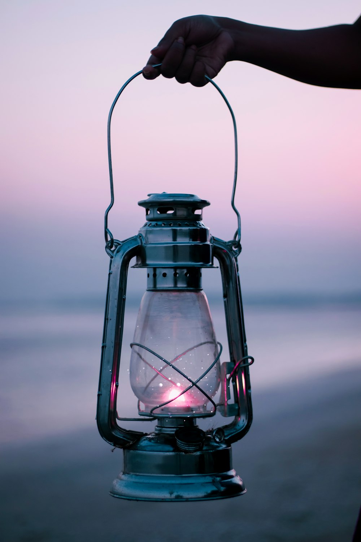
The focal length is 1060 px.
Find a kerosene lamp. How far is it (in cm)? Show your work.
Pixel: (175, 351)
Opposite edges: (139, 71), (178, 500)
Size in pixels = sqrt((178 - 139)**2 + (500 - 71)**2) = 431 px
Actual size ~ 38.9 cm
Depth = focal length * actual size / size in pixels = 1060 * 38.9 / 431 = 95.7 cm
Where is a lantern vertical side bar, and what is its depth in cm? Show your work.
Pixel: (114, 347)
Opposite edges: (109, 443), (121, 243)
Size in pixels = sqrt((121 - 109)**2 + (443 - 243)**2) = 200 px
Actual size ~ 17.7 cm
Depth = focal length * actual size / size in pixels = 1060 * 17.7 / 200 = 93.8 cm
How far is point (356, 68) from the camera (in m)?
0.95
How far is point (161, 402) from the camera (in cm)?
96.1
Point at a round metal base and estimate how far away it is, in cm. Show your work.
Pixel: (177, 471)
Opposite edges: (121, 472), (236, 473)
Size in pixels = sqrt((236 - 121)**2 + (473 - 472)**2) = 115 px
Actual size ~ 10.2 cm
Depth = focal length * actual size / size in pixels = 1060 * 10.2 / 115 = 94.0 cm
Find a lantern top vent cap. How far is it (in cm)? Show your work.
Pixel: (173, 206)
Opposite edges: (138, 204), (208, 205)
Size in pixels = sqrt((208 - 138)**2 + (205 - 204)**2) = 70 px
Actual size ~ 6.5 cm
Depth = focal length * actual size / size in pixels = 1060 * 6.5 / 70 = 98.4 cm
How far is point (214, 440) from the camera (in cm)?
95.4
